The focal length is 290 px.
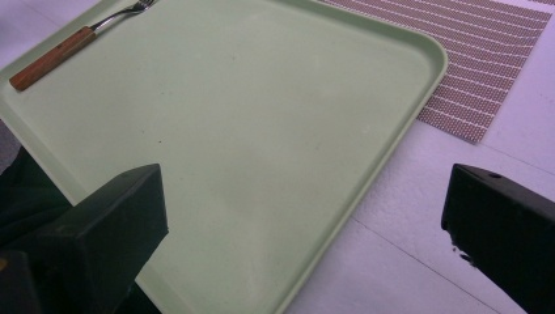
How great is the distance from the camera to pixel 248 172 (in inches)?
8.03

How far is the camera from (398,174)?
0.617ft

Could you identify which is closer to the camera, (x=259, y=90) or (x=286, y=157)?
(x=286, y=157)

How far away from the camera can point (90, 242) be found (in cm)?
5.8

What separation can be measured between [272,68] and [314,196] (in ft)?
0.411

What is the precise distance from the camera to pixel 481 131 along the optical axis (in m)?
0.194

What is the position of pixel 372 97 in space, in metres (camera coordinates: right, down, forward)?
(0.073, -0.045, 0.218)

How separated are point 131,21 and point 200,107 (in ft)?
0.580

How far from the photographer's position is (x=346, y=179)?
189mm

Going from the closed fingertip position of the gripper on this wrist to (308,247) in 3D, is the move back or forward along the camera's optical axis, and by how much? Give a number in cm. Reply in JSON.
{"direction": "forward", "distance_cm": 5.9}

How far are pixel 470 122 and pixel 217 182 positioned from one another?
0.183 metres

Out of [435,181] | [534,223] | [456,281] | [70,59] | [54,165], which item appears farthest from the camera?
[70,59]

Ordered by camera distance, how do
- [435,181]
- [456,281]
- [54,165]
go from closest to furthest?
[456,281] < [435,181] < [54,165]

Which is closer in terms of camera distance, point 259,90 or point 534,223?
point 534,223

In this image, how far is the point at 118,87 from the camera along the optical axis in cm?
27.4

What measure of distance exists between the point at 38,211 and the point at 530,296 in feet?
0.946

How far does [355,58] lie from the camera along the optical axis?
24.0 centimetres

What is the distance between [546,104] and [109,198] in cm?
26.5

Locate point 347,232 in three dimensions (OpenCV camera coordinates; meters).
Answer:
(0.043, 0.047, 0.175)

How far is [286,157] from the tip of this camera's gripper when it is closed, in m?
0.092

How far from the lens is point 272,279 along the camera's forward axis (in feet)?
0.543

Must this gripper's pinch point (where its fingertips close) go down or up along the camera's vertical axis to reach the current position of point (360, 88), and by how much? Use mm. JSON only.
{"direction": "up", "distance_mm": 60}

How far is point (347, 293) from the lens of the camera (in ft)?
0.521

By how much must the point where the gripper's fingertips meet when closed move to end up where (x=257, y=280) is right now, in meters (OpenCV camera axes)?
(-0.020, 0.066, 0.054)

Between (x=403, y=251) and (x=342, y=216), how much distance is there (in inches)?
1.57

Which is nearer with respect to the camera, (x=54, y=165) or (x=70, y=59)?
(x=54, y=165)

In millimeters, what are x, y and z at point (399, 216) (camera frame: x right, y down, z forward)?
(76, 37, 175)
